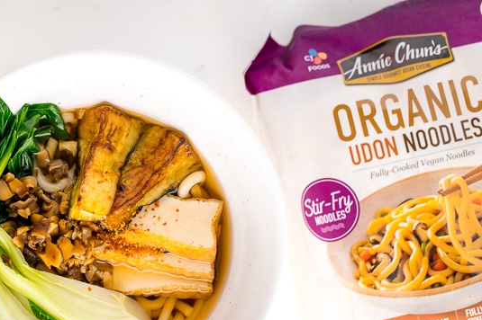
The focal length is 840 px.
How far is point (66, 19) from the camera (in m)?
0.48
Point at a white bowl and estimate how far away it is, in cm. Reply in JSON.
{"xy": [233, 267], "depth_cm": 42.3}
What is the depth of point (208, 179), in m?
0.43
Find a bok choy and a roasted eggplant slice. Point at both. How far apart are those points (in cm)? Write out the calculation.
Bok choy: at (10, 264), depth ≈ 41.5 cm
Roasted eggplant slice: at (101, 159), depth ≈ 41.6 cm
Offset in the image plane ≈ 6.9 cm
Depth offset = 41.6 − 41.5 = 0.1 cm
Distance = √(offset in the image plane² + depth offset²) = √(6.9² + 0.1²) = 6.9 cm
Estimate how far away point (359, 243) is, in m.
0.47
